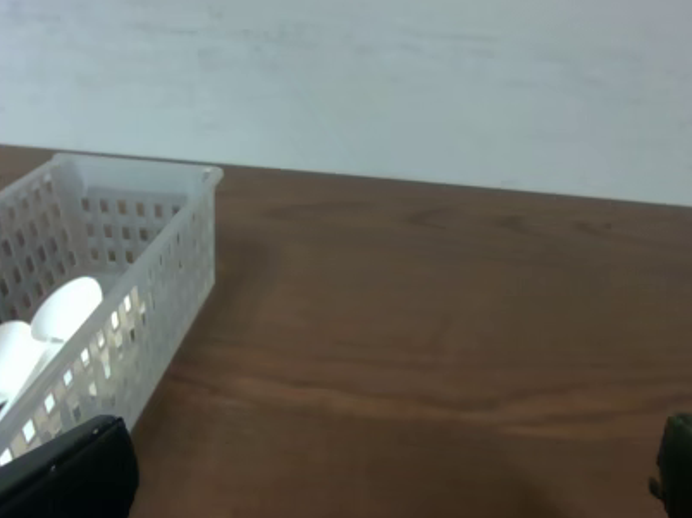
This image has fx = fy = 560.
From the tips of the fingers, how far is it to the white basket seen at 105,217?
about 37.1cm
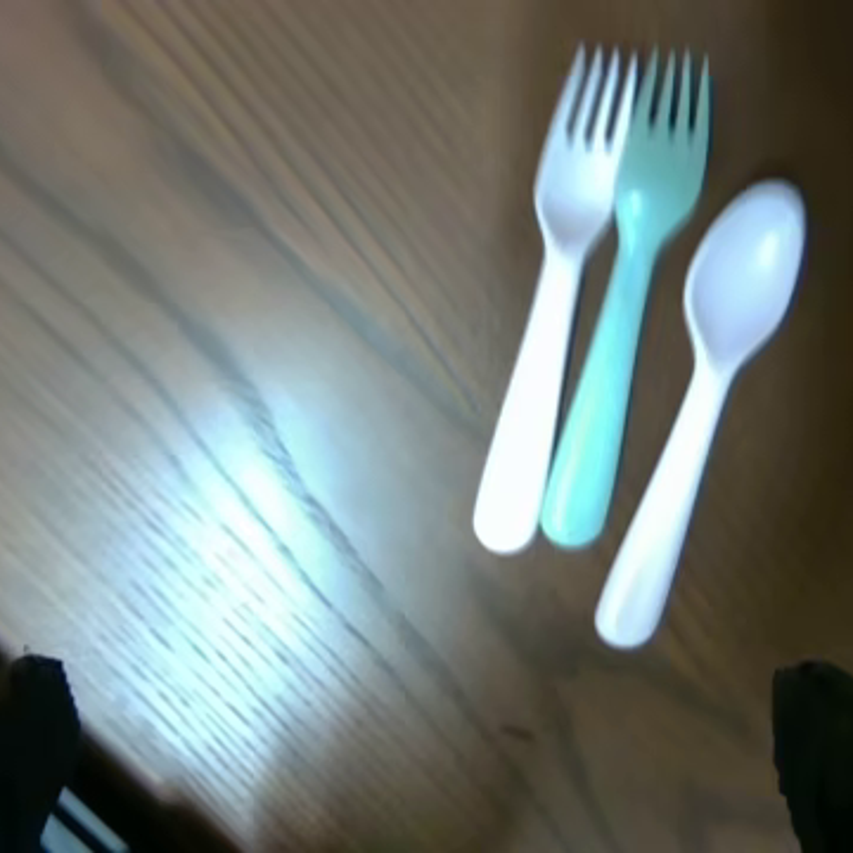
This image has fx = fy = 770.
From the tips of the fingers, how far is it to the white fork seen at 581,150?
about 19.2cm
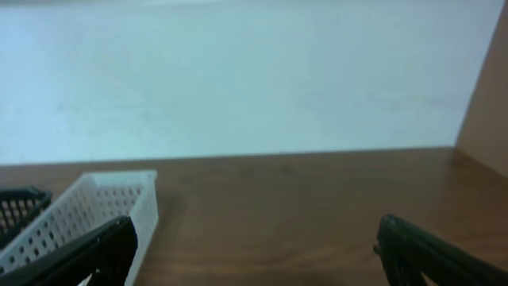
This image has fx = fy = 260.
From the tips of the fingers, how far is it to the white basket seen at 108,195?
about 40.5cm
